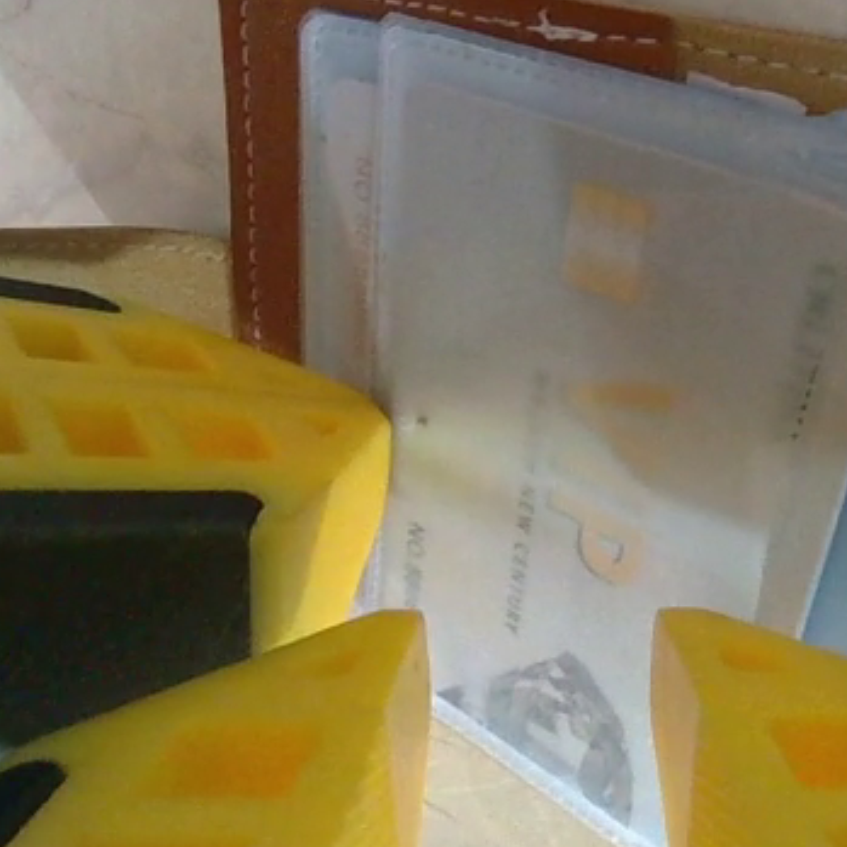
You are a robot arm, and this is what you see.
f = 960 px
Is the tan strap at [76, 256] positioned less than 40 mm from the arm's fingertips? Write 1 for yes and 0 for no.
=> 0
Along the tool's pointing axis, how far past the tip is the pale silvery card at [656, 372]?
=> ~1.6 cm.
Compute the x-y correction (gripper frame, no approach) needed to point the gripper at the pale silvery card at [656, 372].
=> Right 1.2 cm and up 2.3 cm.
